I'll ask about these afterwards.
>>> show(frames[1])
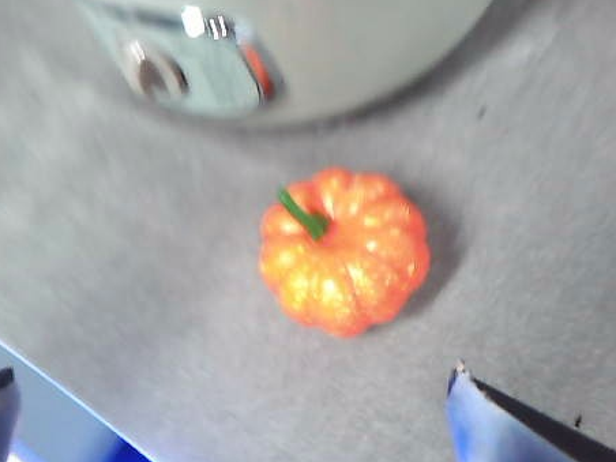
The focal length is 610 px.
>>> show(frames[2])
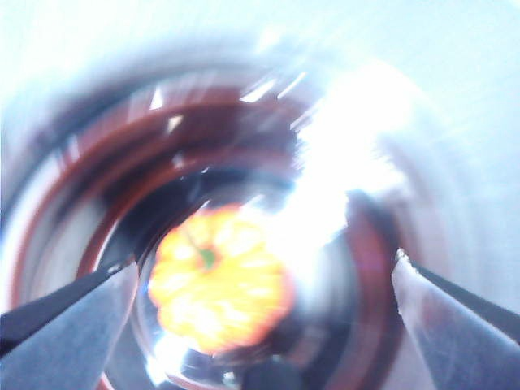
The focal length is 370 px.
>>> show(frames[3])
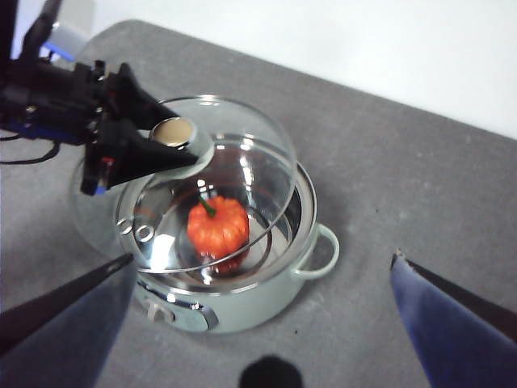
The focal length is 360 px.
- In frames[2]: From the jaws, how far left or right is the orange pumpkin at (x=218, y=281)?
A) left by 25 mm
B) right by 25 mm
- A)
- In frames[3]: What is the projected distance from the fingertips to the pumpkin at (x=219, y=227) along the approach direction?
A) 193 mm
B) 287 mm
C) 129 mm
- B)
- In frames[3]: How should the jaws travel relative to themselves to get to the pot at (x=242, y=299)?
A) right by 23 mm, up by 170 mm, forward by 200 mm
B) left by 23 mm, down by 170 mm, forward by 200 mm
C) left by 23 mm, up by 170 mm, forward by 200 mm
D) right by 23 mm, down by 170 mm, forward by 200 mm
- B)
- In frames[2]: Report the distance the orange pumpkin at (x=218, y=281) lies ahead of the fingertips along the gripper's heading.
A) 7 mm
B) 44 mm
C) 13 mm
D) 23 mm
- B)
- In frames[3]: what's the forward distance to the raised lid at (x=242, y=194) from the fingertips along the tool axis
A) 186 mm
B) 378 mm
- B)
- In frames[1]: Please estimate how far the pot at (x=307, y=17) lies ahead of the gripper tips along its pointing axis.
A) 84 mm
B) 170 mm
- B)
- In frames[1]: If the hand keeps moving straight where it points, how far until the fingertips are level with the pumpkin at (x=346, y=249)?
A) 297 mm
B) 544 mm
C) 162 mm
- C)
